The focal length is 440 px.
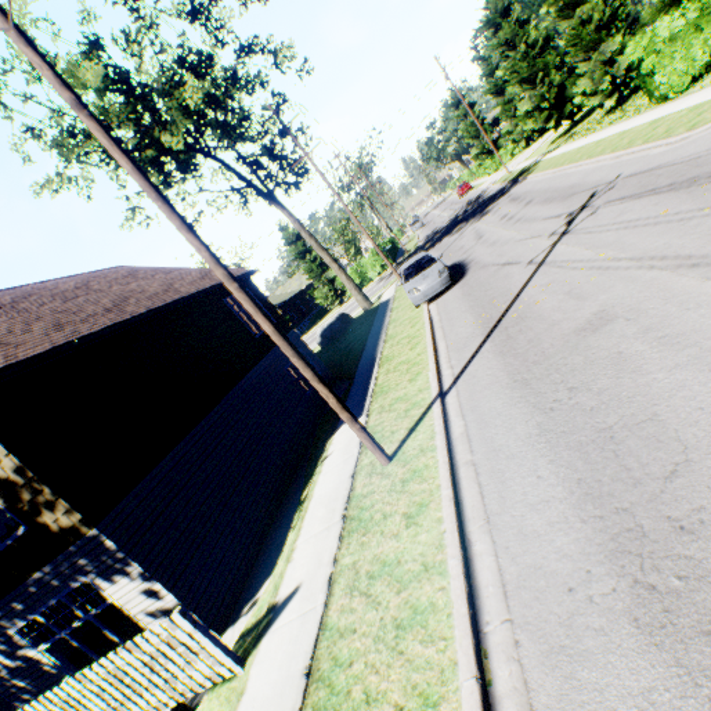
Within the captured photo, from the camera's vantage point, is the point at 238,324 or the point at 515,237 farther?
the point at 238,324

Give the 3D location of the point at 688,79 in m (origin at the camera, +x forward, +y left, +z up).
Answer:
(17.72, -13.27, 10.91)

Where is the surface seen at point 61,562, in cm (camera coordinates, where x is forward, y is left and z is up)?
(903, 596, -424)

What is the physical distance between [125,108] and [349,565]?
1003 inches

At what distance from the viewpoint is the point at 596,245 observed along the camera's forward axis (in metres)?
10.3

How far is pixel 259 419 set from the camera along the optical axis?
1538 cm

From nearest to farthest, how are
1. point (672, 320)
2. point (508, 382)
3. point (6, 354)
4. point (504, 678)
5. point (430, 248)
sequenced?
point (504, 678) → point (672, 320) → point (508, 382) → point (6, 354) → point (430, 248)

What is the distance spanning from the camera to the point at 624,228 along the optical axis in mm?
9915

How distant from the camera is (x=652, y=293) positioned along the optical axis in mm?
6805

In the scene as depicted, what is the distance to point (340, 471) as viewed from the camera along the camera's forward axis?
9.29m

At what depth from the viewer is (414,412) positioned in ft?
30.1

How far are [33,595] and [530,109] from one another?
4234cm

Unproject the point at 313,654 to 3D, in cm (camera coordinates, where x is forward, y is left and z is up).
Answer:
(508, 49, -356)

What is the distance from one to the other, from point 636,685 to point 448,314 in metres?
12.2

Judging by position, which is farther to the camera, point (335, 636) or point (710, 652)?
point (335, 636)

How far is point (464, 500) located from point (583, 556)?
2.01m

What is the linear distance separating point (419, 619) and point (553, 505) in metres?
1.85

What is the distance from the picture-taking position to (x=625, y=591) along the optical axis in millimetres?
3345

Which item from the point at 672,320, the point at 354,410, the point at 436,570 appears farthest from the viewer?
the point at 354,410

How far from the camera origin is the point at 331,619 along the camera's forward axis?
5.40 m

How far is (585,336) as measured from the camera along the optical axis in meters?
7.11

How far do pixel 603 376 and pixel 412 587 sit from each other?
3.73m
